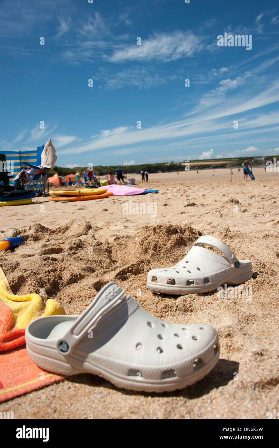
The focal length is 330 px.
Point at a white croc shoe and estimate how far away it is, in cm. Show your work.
Pixel: (123, 345)
Edge pixels: (25, 333), (217, 357)
Apparent size = sqrt((217 - 25)^2 + (357 - 333)^2) = 193 px
Real size ≈ 26.5 cm
Distance = focal length * real size / apparent size = 330 * 26.5 / 193 = 45.3 cm
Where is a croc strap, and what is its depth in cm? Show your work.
Pixel: (90, 316)
Edge pixels: (59, 352), (118, 286)
Apparent size = sqrt((118 - 59)^2 + (352 - 286)^2) = 89 px
Real size ≈ 12.0 cm
Distance = focal length * real size / apparent size = 330 * 12.0 / 89 = 44.5 cm
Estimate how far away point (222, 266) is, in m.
0.571
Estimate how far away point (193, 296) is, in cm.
55.7
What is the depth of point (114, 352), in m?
0.444
